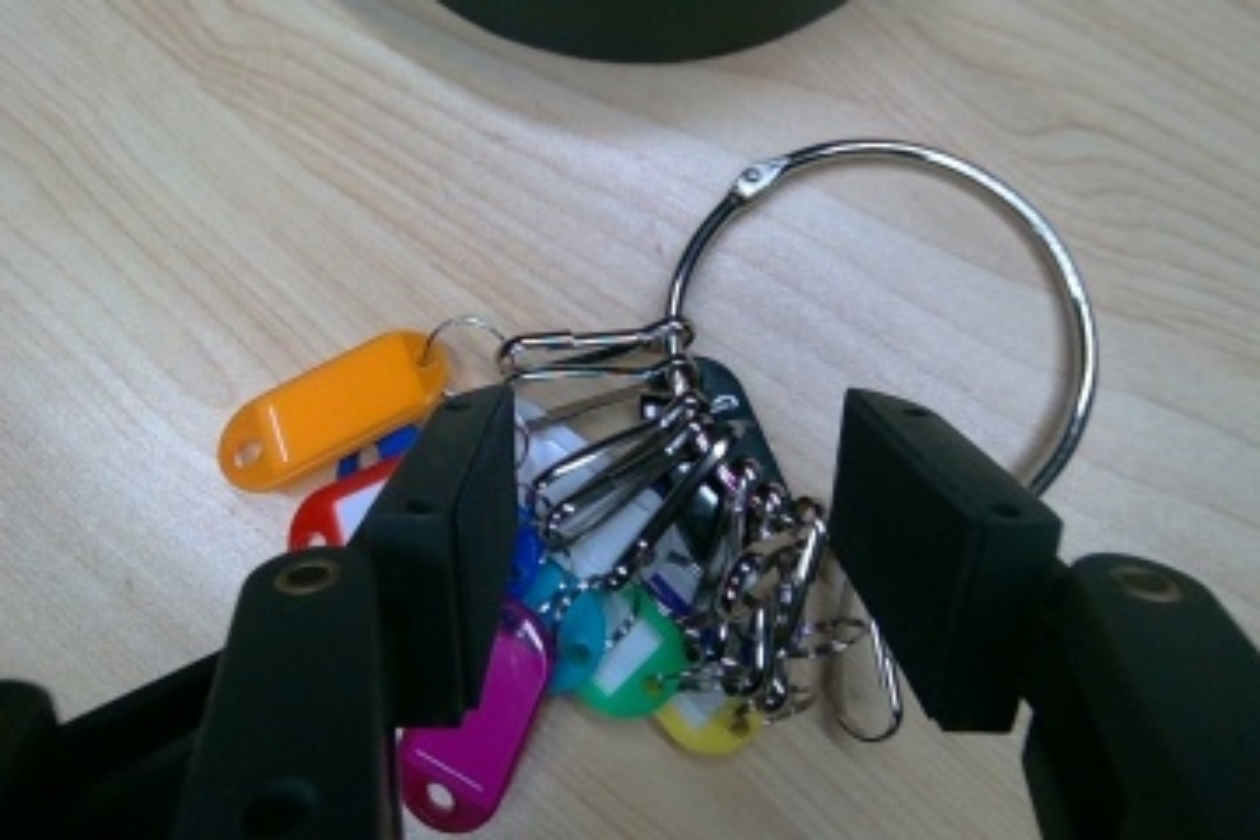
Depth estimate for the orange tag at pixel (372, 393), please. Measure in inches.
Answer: around 5.7 in
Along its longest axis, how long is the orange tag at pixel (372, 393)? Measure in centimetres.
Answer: around 4.7 cm
